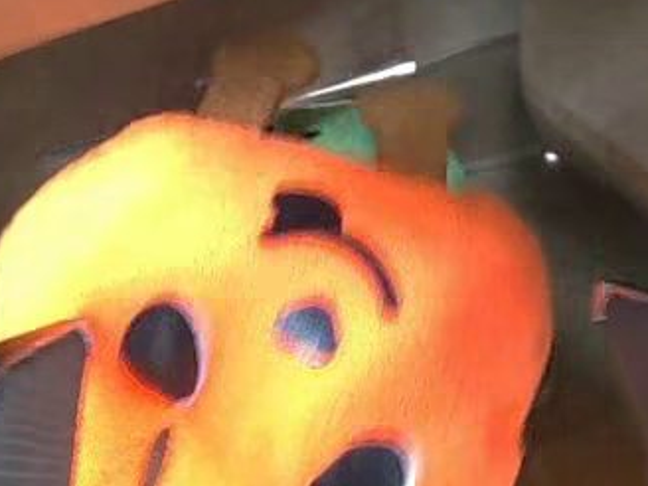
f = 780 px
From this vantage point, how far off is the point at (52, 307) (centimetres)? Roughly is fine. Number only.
12
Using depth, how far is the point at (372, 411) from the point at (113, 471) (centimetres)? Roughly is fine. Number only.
4
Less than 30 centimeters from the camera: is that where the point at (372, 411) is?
yes
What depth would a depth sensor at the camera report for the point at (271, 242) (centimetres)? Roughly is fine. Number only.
13
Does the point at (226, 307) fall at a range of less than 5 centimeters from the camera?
no
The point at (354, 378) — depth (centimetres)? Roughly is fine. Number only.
12
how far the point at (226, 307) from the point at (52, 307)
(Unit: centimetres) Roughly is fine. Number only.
3
